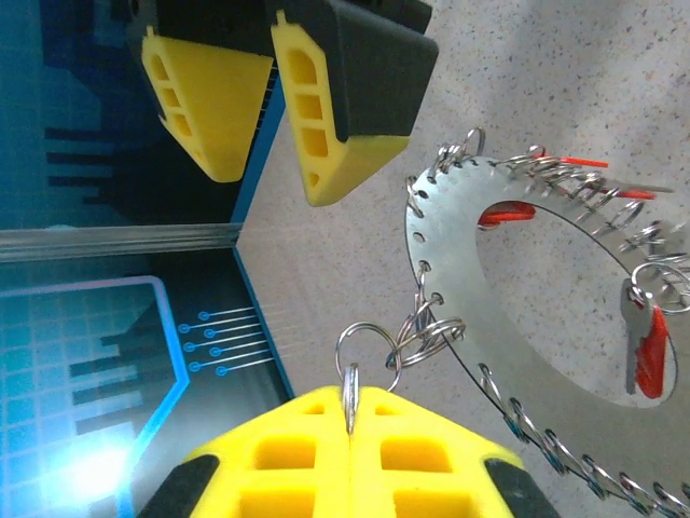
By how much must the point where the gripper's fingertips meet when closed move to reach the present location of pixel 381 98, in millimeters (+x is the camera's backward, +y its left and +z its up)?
(-36, -10, 83)

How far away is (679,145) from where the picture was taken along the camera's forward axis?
0.803 ft

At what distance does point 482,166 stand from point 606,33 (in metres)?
0.182

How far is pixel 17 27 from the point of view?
1.536 feet

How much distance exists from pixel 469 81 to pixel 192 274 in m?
0.616

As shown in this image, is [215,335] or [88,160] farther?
[215,335]

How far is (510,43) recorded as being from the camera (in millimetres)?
325

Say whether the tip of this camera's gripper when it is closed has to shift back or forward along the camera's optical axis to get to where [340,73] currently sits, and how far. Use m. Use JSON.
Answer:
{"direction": "forward", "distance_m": 0.020}

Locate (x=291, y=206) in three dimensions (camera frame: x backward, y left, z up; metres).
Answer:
(-0.630, 0.080, 0.077)

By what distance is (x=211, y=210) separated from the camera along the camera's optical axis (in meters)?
0.819

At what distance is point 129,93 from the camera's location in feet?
1.891

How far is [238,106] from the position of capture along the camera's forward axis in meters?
0.188

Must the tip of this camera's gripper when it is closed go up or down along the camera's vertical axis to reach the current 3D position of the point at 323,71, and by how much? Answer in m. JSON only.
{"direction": "up", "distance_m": 0.086}

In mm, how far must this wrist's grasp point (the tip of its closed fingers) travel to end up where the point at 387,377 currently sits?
402

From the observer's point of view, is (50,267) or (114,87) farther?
(50,267)

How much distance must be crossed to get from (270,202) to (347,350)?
28.7 cm

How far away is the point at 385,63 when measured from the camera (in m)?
0.125

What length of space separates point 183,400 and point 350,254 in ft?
1.181

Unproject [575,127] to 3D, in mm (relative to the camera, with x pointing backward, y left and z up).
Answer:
(-292, -161, 91)

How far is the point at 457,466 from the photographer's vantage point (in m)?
0.061

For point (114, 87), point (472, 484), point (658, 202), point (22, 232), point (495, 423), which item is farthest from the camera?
point (22, 232)

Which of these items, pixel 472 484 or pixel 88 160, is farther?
pixel 88 160

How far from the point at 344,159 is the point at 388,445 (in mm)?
88

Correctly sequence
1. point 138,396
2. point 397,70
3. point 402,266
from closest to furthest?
1. point 397,70
2. point 402,266
3. point 138,396

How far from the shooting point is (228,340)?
0.737 m

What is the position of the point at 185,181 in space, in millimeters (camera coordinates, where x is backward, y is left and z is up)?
(-737, 280, 135)

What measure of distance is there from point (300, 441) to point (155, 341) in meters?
0.691
